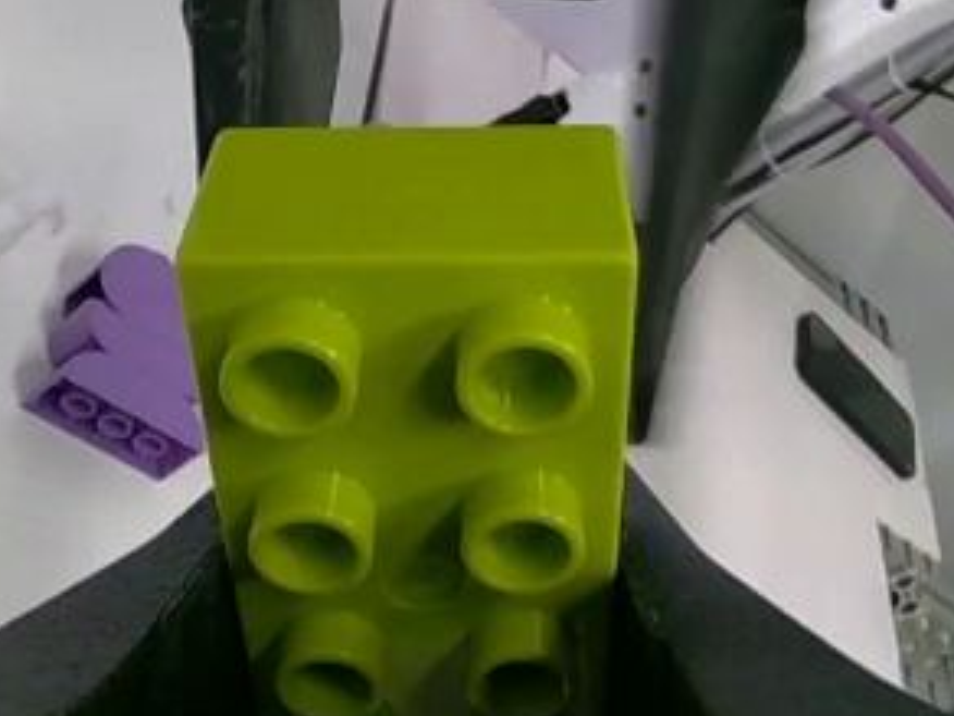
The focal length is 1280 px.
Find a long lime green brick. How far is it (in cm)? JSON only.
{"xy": [406, 292], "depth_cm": 8.5}
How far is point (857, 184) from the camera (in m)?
1.09
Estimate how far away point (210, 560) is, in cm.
10.6
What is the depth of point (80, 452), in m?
0.49
